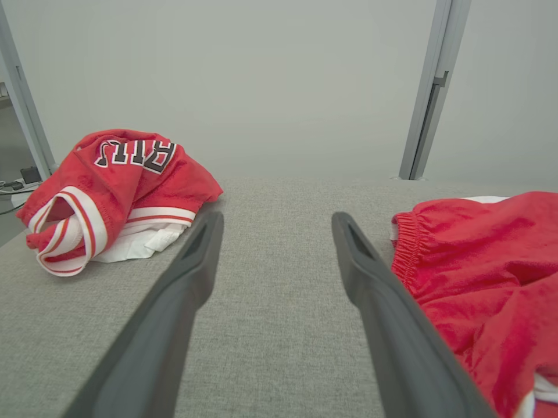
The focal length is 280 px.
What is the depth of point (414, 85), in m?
0.626
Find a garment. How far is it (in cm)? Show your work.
Position in the image: (114, 205)
Edge pixels: (49, 271), (174, 143)
Size in the image = √((174 - 49)² + (271 - 143)²) = 179 px
True size ≈ 16.4 cm
Distance from the camera = focal length · true size / size in the image = 280 · 16.4 / 179 = 25.7 cm
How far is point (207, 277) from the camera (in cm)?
8.1
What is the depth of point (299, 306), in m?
0.224
